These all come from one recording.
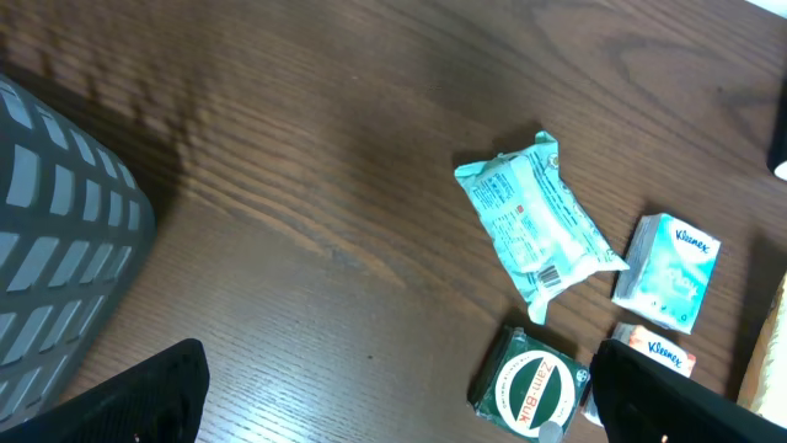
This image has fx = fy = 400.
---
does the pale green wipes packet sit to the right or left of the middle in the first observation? right
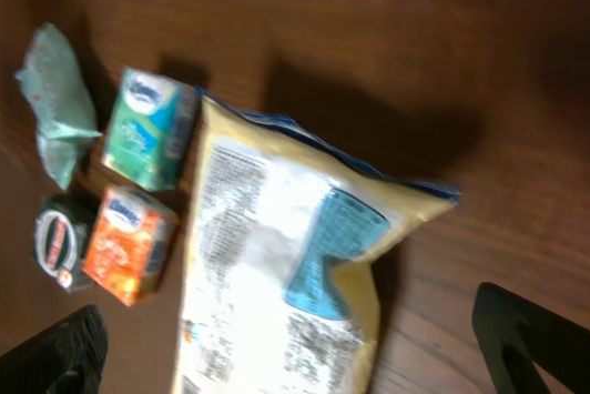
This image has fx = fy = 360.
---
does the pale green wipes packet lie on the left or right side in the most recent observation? left
